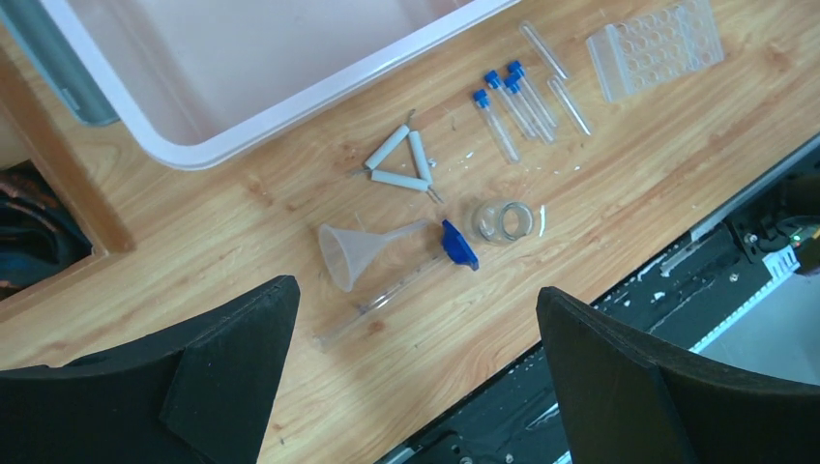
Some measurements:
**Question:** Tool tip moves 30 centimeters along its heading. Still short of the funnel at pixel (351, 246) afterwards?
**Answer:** No

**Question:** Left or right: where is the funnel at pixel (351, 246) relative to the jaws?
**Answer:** Left for the funnel at pixel (351, 246).

